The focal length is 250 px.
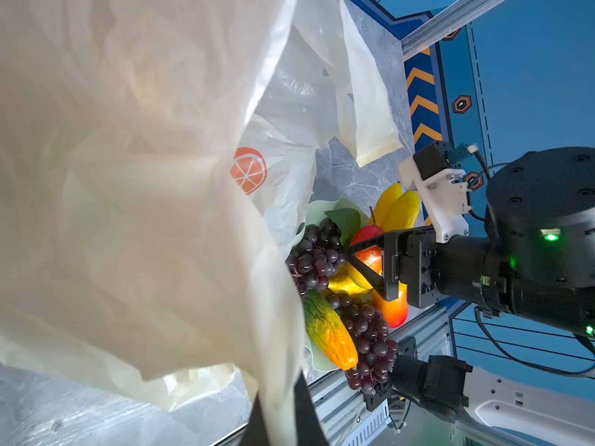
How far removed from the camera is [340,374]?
1.441 feet

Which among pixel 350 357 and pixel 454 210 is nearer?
pixel 454 210

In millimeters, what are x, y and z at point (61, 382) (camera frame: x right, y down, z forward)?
(-205, 129, 206)

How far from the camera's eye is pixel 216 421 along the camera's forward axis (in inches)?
11.55

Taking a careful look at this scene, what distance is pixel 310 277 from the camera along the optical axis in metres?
0.300

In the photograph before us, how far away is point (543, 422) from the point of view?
338 millimetres

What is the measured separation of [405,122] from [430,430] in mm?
725

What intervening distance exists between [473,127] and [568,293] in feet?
2.097

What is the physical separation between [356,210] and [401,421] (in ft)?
1.437

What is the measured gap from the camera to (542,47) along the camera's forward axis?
1.910 ft

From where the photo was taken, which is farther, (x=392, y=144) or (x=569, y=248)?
(x=392, y=144)

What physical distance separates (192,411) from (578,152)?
389mm

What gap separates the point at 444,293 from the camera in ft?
0.817

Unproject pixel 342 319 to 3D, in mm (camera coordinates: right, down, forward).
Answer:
(61, 126, 357)

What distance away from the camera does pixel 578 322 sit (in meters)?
0.178

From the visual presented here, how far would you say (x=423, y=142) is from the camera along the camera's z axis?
0.773 m

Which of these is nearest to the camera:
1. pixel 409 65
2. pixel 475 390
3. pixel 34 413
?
pixel 34 413

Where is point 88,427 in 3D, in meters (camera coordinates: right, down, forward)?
(-0.189, 0.173, 0.217)

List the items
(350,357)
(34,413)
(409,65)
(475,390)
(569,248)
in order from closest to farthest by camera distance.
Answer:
1. (569,248)
2. (34,413)
3. (350,357)
4. (475,390)
5. (409,65)

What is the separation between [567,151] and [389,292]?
0.163 m

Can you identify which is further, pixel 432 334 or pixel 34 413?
pixel 432 334

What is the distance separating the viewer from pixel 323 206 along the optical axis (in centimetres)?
35.8

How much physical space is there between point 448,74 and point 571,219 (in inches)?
29.31
